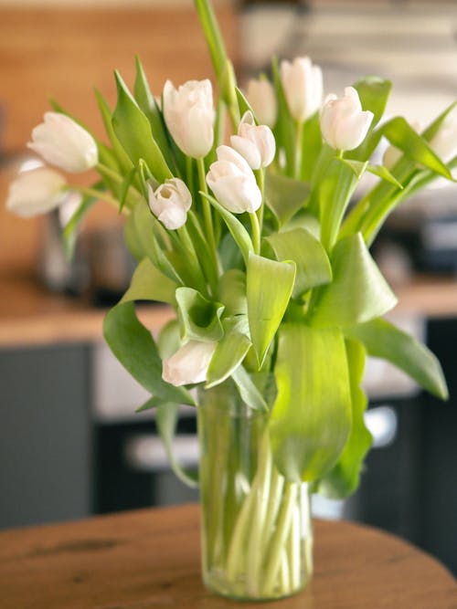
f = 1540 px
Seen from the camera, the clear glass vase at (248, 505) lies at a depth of 1.340 m.
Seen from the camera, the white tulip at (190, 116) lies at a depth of 1.222 m.
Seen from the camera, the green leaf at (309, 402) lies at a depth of 1.292 m.
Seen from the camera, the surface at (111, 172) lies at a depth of 1.354 m.
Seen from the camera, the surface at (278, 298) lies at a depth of 1.213 m.
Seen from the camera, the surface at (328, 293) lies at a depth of 1.299 m.
